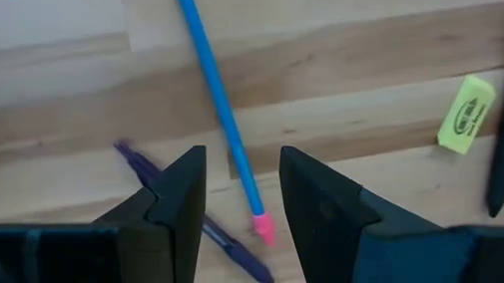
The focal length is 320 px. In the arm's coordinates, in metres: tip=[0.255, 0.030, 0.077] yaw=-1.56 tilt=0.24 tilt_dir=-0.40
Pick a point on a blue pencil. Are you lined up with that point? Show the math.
Blue pencil: at (261, 219)
Spot straight below the gripper: (221, 118)
Offset right in the image ≈ 0.026 m
Offset up in the image ≈ -0.067 m
Image right, in the arm's axes = (cos(yaw), sin(yaw)) = (cos(-1.56), sin(-1.56)) = (0.011, -1.000)
Image up, in the arm's axes = (-sin(yaw), cos(yaw)) = (1.000, 0.011)
Move = offset right × image right + offset up × image up = 0.026 × (0.011, -1.000) + (-0.067) × (1.000, 0.011) = (-0.067, -0.027) m
Target = tip + move = (0.255, 0.030) + (-0.067, -0.027) = (0.188, 0.003) m
Length of the move = √((-0.067)² + (-0.027)²) = 0.072 m
Lined up (within 0.02 m)? 0.072 ≥ 0.02, so no
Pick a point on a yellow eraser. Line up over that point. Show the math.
Yellow eraser: at (477, 94)
Spot straight below the gripper: (221, 118)
Offset right in the image ≈ 0.173 m
Offset up in the image ≈ 0.013 m
Image right, in the arm's axes = (cos(yaw), sin(yaw)) = (cos(-1.56), sin(-1.56)) = (0.011, -1.000)
Image up, in the arm's axes = (-sin(yaw), cos(yaw)) = (1.000, 0.011)
Move = offset right × image right + offset up × image up = 0.173 × (0.011, -1.000) + 0.013 × (1.000, 0.011) = (0.015, -0.173) m
Target = tip + move = (0.255, 0.030) + (0.015, -0.173) = (0.270, -0.143) m
Length of the move = √(0.015² + (-0.173)²) = 0.174 m
Lined up before moving (within 0.02 m)? 0.174 ≥ 0.02, so no
